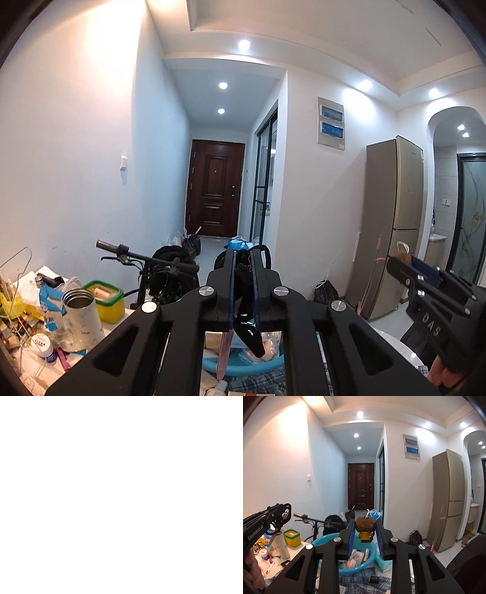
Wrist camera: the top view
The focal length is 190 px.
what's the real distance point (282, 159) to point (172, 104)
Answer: Approximately 5.2 ft
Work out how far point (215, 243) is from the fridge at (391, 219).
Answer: Approximately 10.4 ft
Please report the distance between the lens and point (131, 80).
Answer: Approximately 3.0 ft
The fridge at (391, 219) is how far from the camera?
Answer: Approximately 4.0 ft
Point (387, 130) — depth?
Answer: Approximately 5.3 ft
